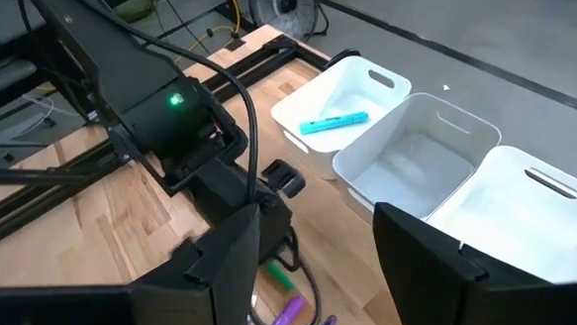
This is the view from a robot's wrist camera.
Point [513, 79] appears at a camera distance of 176.6 cm.
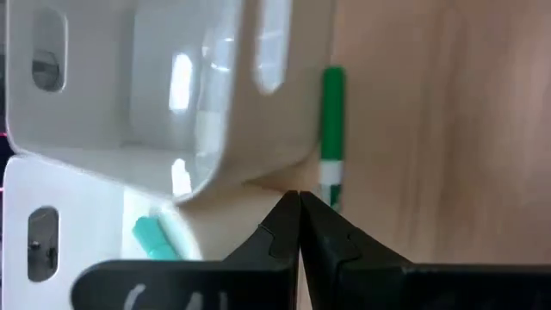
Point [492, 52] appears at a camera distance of 10.5 cm.
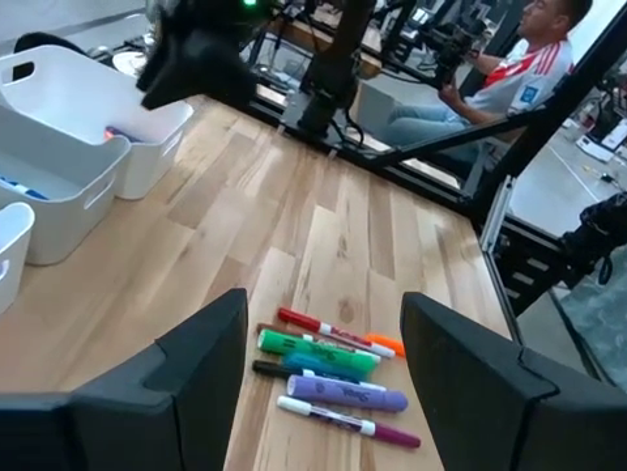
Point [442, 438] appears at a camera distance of 8.6 cm.
